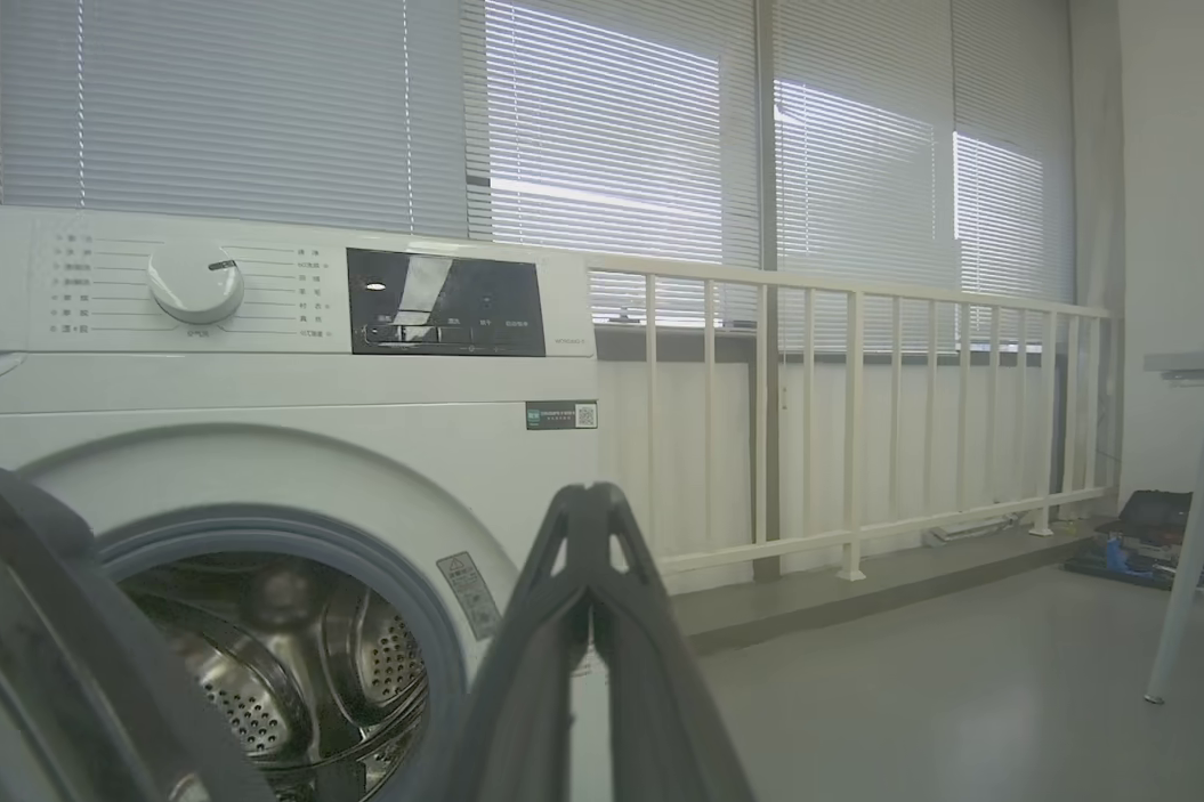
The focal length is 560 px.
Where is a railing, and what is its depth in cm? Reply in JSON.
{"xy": [1023, 426], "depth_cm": 184.1}
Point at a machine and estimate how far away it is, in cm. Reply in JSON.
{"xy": [282, 397], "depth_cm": 39.1}
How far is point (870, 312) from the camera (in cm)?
156.6
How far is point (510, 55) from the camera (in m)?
1.323
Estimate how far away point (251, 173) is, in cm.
113.8
